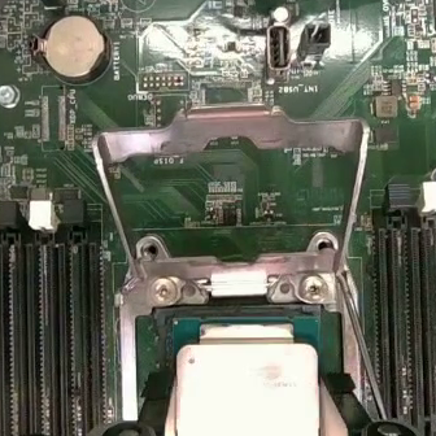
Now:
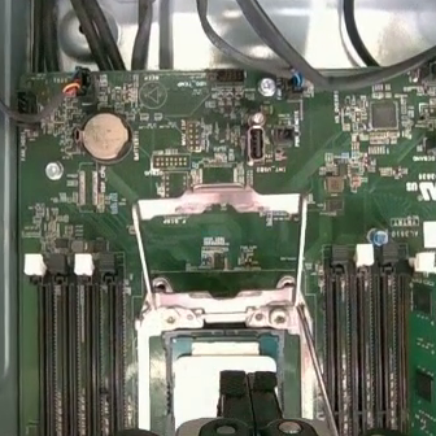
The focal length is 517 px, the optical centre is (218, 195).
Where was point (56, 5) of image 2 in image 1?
out of view
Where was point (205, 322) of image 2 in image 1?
[211, 296]
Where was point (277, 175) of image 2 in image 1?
[305, 97]
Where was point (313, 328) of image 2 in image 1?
[359, 304]
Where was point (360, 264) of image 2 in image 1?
[427, 210]
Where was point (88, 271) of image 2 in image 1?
[49, 225]
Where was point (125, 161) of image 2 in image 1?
[101, 82]
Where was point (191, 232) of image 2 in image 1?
[191, 176]
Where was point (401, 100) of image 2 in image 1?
out of view
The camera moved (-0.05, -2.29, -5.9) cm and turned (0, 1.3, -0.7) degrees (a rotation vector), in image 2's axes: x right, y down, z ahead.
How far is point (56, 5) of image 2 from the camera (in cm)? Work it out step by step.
Match in image 1: out of view, so can't triangulate
Depth ≈ 24.6 cm
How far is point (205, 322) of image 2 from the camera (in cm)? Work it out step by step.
Match in image 1: (211, 296)
Lens distortion: small
With the camera's turn undone = (211, 296) rotated by (0, -1.3, 0.7) degrees = (198, 296)
Parallax in y = 296 - 322 = -26 px
Pixels from centre = 296 - 195 = 101 px
Depth = (focal length · move down - pixels from centre · move ahead) / parallax = (517 · (-2.29) - 101 · (-5.9)) / (-26) = (-1183.93 - (-595.9)) / (-26) = -588.03 / (-26) = 22.6 cm
